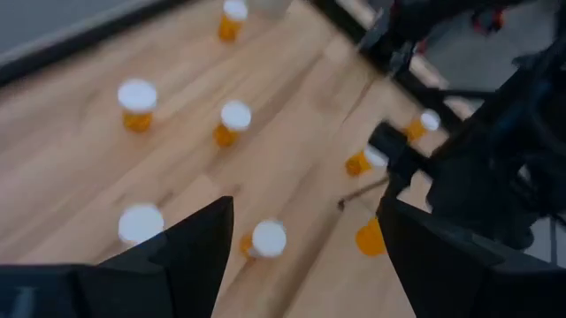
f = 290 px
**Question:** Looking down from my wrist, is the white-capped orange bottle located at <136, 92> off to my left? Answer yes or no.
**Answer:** Yes

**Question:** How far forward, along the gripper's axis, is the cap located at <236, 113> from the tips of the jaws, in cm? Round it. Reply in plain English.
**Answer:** Counting only the direction the gripper points, the cap located at <236, 113> is ahead of the jaw tips by 32 cm.

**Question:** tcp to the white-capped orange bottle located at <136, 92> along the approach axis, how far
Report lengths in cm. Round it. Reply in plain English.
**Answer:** The remaining forward travel before the fingers are even with the white-capped orange bottle located at <136, 92> is 28 cm.

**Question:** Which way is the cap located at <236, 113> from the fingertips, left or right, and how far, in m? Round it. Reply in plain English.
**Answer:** I need to move sideways to line up with the cap located at <236, 113>, and the move is 0.08 m left.

